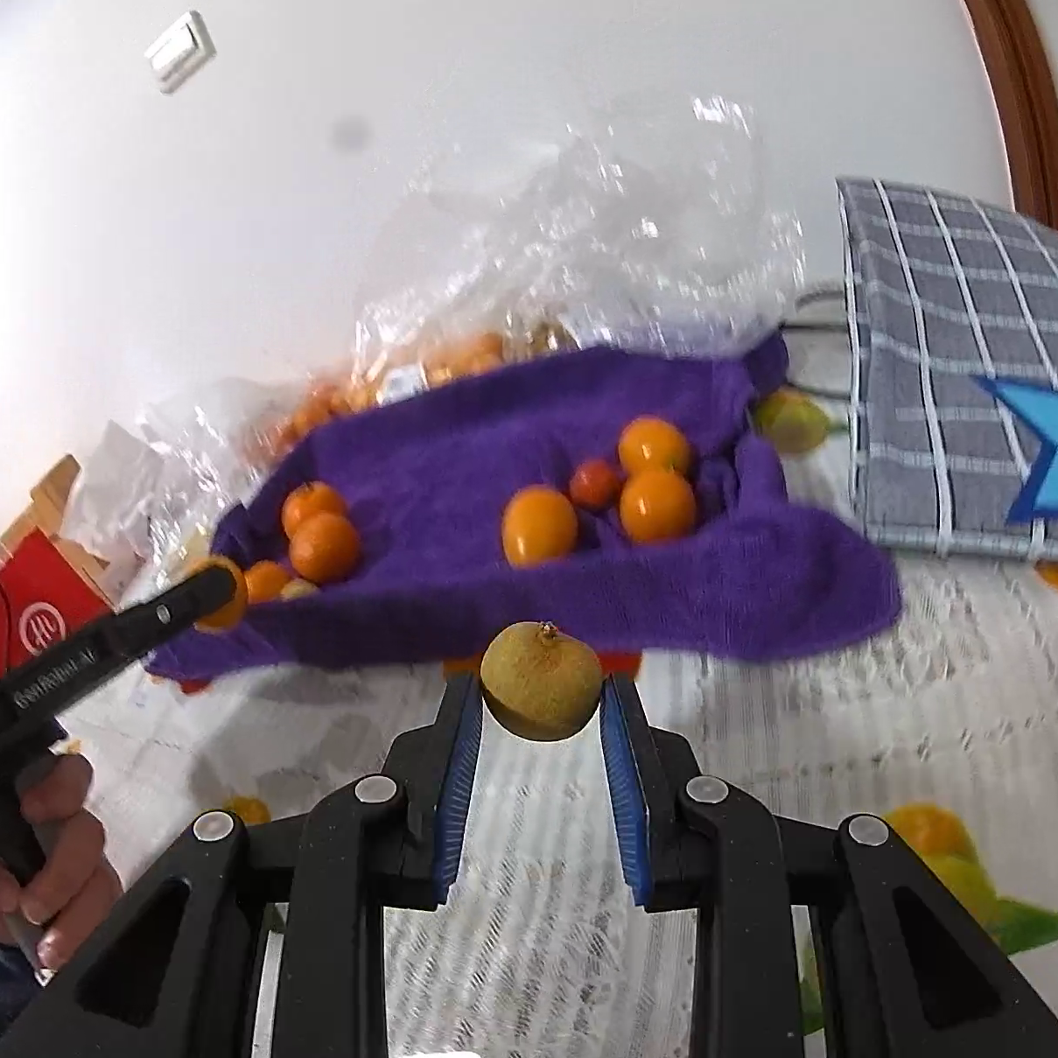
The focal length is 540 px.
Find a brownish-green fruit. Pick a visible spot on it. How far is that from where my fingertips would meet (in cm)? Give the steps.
Where the fingertips would meet: at (545, 698), depth ≈ 12.9 cm
Brownish-green fruit: at (542, 681), depth ≈ 11.1 cm
Ahead = object depth − fingertip depth = 11.1 − 12.9 = -1.8 cm
Right of the fingertips ≈ -0.1 cm
Down from the fingertips ≈ -0.9 cm
Total distance = √(ahead² + right² + down²) = √((-1.8)² + (-0.1)² + (-0.9)²) = 2.0 cm
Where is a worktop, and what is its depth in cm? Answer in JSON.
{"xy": [836, 742], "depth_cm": 13.6}
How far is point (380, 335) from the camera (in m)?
0.471
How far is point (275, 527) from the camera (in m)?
0.351
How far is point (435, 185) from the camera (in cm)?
33.8
